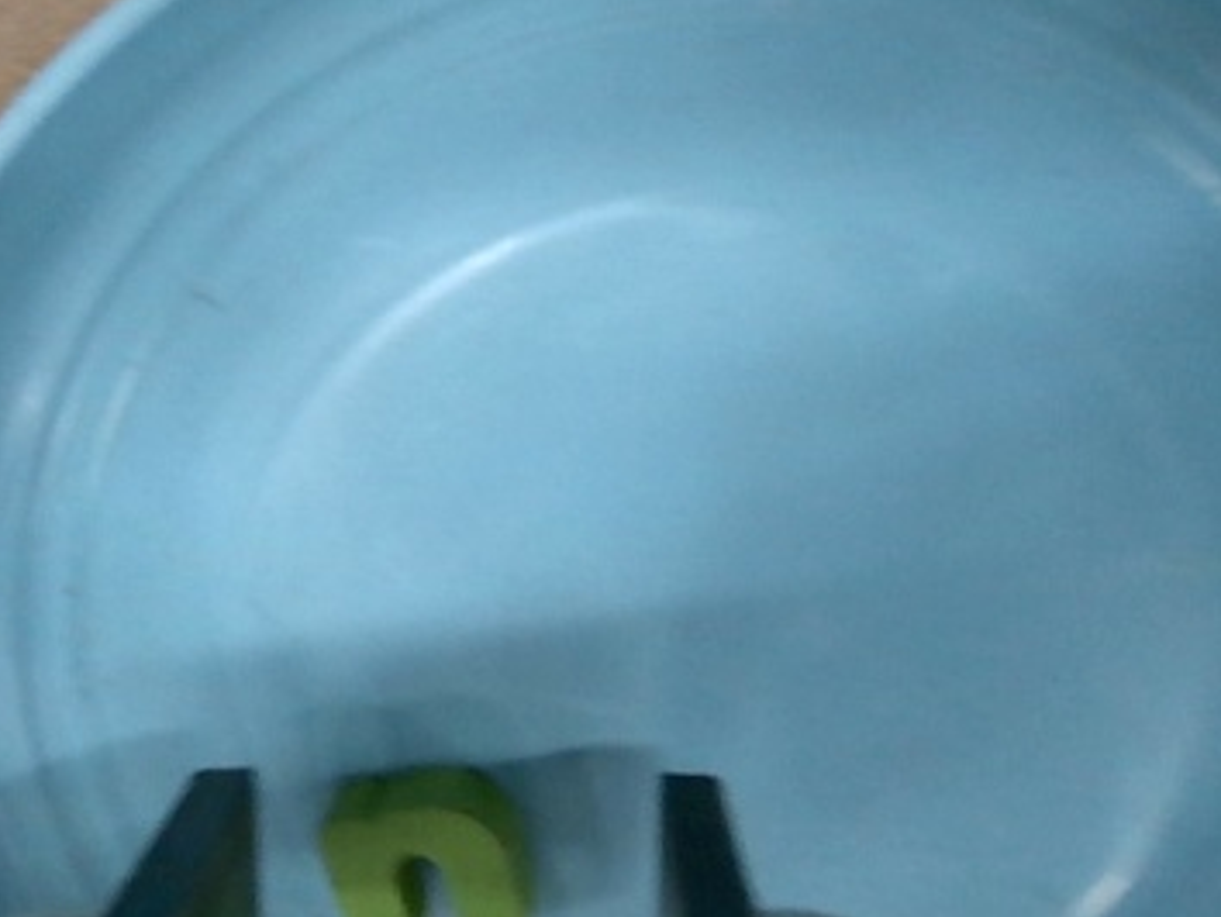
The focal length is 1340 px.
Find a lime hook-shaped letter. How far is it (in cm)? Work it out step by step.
Pixel: (425, 860)
Edge pixels: (332, 880), (531, 855)
Apparent size = sqrt((531 - 332)^2 + (880 - 855)^2) = 201 px
Actual size: about 2.4 cm
Depth = focal length * actual size / apparent size = 1340 * 2.4 / 201 = 16.0 cm
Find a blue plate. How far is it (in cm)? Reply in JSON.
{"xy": [870, 343], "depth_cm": 14.9}
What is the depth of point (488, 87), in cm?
14.0
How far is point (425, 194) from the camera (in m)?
0.146
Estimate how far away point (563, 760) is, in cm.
16.5
